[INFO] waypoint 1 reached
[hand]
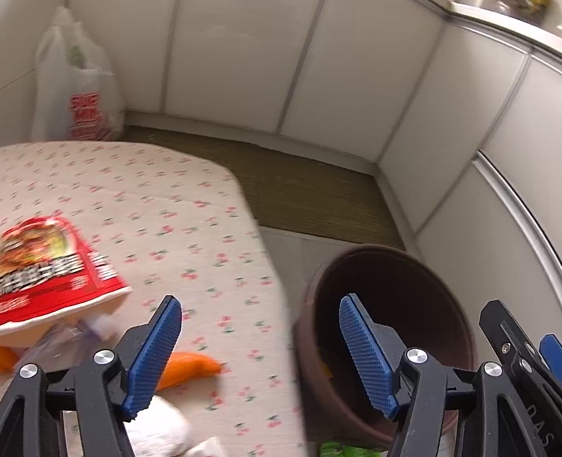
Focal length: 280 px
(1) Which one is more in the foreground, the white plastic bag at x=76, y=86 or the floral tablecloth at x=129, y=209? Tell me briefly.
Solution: The floral tablecloth is closest.
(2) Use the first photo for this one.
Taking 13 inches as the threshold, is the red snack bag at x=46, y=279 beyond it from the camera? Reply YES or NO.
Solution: NO
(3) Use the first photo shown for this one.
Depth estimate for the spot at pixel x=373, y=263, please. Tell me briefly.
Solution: Depth: 14.5 inches.
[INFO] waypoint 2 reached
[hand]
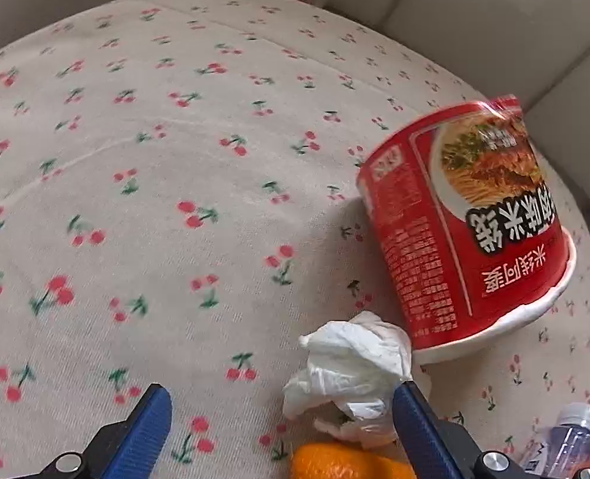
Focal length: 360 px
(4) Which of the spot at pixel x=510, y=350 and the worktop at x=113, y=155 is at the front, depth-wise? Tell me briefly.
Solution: The worktop at x=113, y=155 sits closer.
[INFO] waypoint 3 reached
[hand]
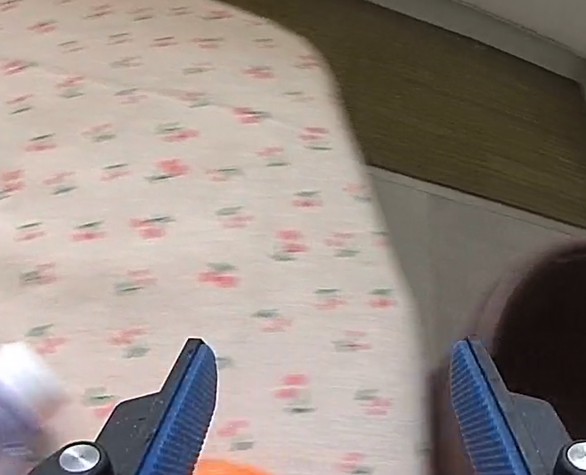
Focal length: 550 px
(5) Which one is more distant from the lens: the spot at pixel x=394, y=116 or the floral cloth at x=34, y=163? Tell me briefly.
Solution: The spot at pixel x=394, y=116 is farther.
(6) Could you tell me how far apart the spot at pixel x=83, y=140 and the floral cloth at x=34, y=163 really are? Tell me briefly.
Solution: I'd say 1.2 inches.
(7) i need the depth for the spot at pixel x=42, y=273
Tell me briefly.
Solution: Somewhere near 9.3 inches.
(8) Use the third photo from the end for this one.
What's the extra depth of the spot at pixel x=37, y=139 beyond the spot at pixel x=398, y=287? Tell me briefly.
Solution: by 6.7 inches
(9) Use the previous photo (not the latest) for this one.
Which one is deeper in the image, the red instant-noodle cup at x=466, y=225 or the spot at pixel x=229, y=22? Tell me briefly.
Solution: The spot at pixel x=229, y=22 is farther.
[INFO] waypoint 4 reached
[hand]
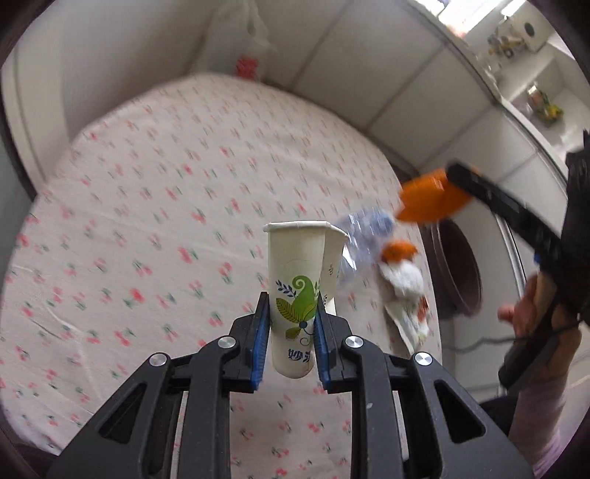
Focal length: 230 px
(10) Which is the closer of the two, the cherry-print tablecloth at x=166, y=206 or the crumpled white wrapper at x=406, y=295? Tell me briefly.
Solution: Pretty sure it's the cherry-print tablecloth.
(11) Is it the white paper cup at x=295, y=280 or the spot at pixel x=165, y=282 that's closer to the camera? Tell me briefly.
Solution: Should be the white paper cup at x=295, y=280.
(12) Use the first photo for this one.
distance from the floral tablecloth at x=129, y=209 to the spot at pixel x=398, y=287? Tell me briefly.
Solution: Straight line: 15.2 inches.
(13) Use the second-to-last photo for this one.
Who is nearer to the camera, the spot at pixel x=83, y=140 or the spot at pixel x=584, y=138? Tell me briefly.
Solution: It's the spot at pixel x=83, y=140.
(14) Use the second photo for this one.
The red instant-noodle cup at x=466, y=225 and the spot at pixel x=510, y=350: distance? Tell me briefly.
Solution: They're about 4.0 inches apart.
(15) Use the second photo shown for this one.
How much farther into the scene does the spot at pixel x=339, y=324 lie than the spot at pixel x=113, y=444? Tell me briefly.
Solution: It's 1.9 inches farther away.
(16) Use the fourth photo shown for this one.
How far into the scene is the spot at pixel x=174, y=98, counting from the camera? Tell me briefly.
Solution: Approximately 11.3 inches.
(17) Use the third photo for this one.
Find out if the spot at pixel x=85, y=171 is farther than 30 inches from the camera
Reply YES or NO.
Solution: NO
